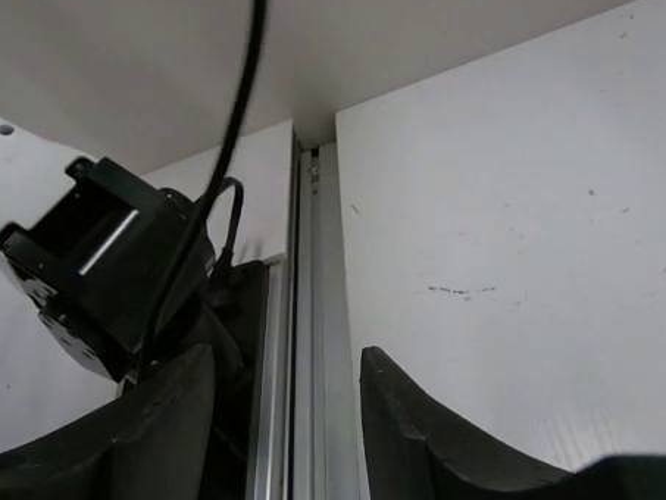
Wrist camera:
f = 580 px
**Can you tell how far the spot at pixel (205,131) is from the camera, in cm? Number only.**
55.6

**Which is more close to camera, the spot at pixel (25,133) or the spot at pixel (635,38)?**
spot at pixel (25,133)

**What is the distance between the camera and the spot at pixel (180,431), in cm? Number only.**
10.5

**From this vantage point, how far off is the spot at pixel (662,224), in cm? Number only.**
32.2

**Report the depth value at the spot at pixel (494,130). (in cm) Number only.**
44.1

**What is the true 3D distance from the spot at pixel (494,130) to the spot at pixel (25,133), in cm? Number only.**
31.8

